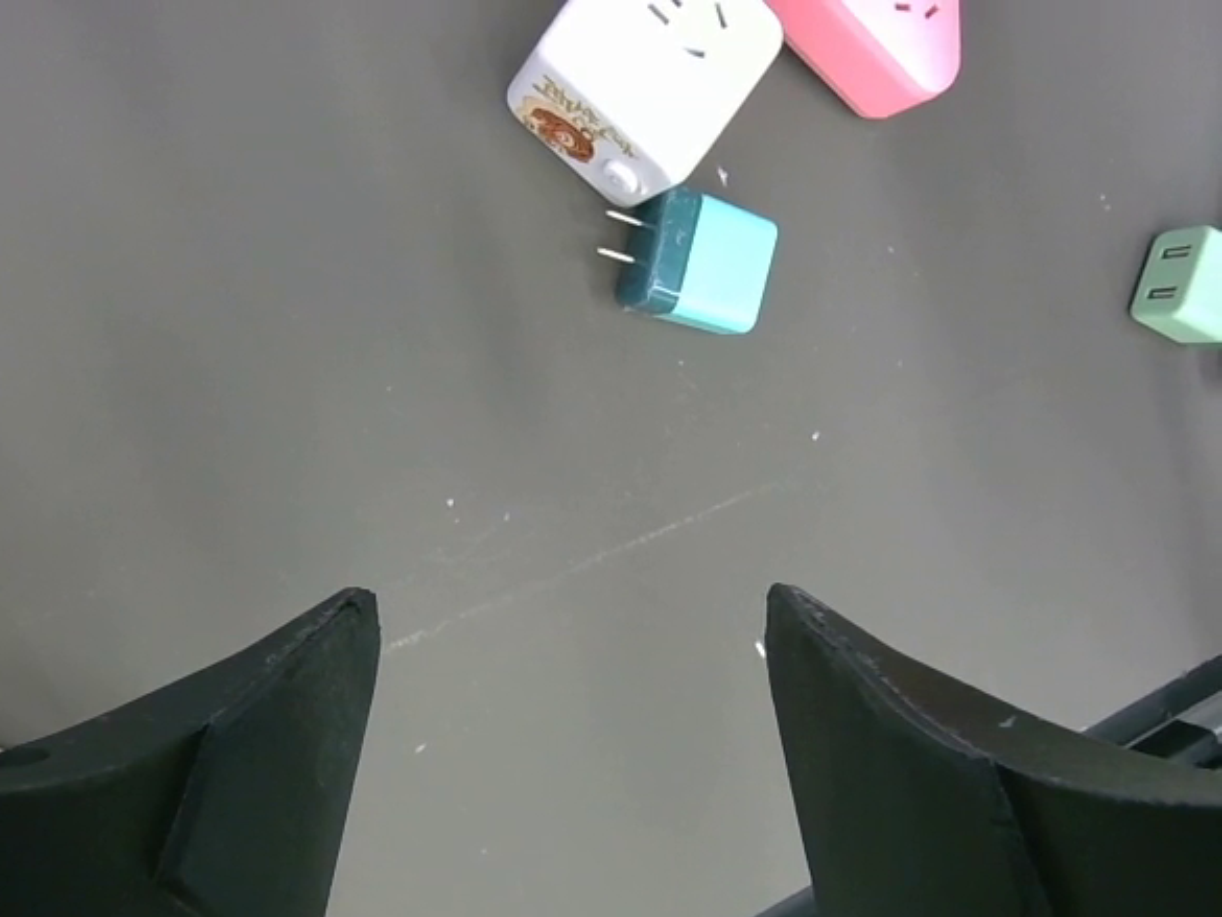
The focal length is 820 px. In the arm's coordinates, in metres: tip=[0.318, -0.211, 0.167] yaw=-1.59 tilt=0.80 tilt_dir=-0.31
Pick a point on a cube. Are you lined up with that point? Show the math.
Cube: pixel (1177, 301)
Where the gripper would land if lowered straight down: (454, 512)
Offset right in the image ≈ 0.303 m
Offset up in the image ≈ 0.082 m
Image right, in the arm's axes = (cos(yaw), sin(yaw)) = (cos(-1.59), sin(-1.59)) = (-0.019, -1.000)
Image up, in the arm's axes = (-sin(yaw), cos(yaw)) = (1.000, -0.019)
Move = offset right × image right + offset up × image up = 0.303 × (-0.019, -1.000) + 0.082 × (1.000, -0.019) = (0.076, -0.305) m
Target = tip + move = (0.318, -0.211) + (0.076, -0.305) = (0.394, -0.516) m
Length of the move = √(0.076² + (-0.305)²) = 0.314 m
Lined up (within 0.02 m)? 0.314 ≥ 0.02, so no
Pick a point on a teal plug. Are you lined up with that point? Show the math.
Teal plug: pixel (700, 255)
Where the gripper would land if lowered straight down: (454, 512)
Offset right in the image ≈ 0.080 m
Offset up in the image ≈ 0.088 m
Image right, in the arm's axes = (cos(yaw), sin(yaw)) = (cos(-1.59), sin(-1.59)) = (-0.019, -1.000)
Image up, in the arm's axes = (-sin(yaw), cos(yaw)) = (1.000, -0.019)
Move = offset right × image right + offset up × image up = 0.080 × (-0.019, -1.000) + 0.088 × (1.000, -0.019) = (0.086, -0.082) m
Target = tip + move = (0.318, -0.211) + (0.086, -0.082) = (0.404, -0.293) m
Length of the move = √(0.086² + (-0.082)²) = 0.119 m
Lined up (within 0.02 m)? 0.119 ≥ 0.02, so no
